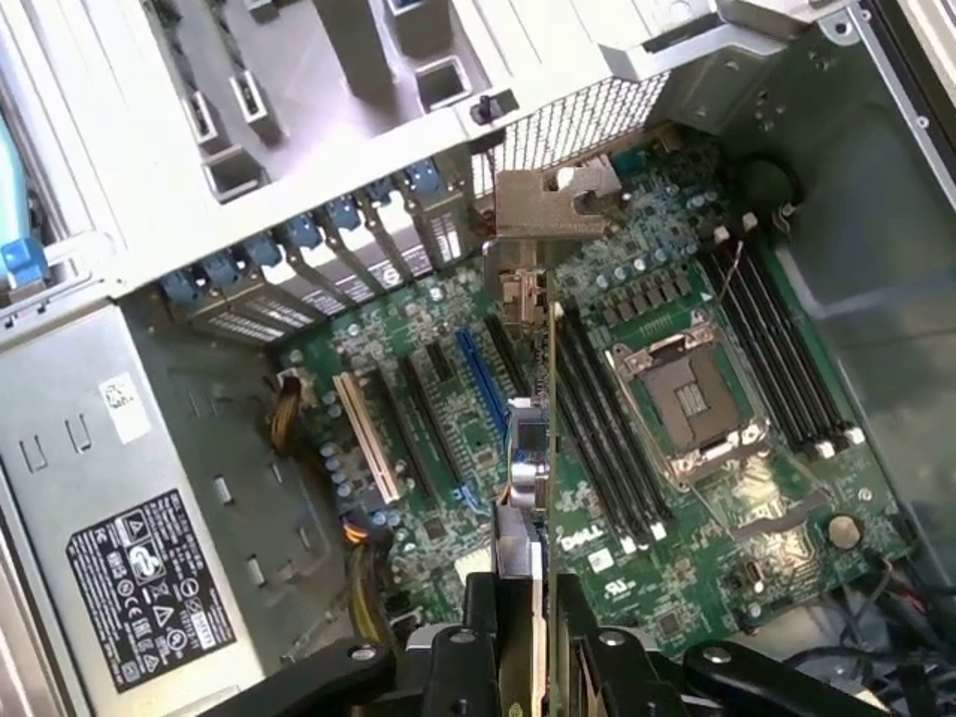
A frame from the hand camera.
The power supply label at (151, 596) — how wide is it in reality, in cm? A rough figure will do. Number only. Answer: 5
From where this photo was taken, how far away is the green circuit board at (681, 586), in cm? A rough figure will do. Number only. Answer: 36
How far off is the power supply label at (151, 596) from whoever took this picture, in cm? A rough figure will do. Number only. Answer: 23
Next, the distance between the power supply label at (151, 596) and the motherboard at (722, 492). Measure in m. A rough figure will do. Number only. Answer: 0.31
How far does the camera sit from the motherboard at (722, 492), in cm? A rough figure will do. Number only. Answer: 36
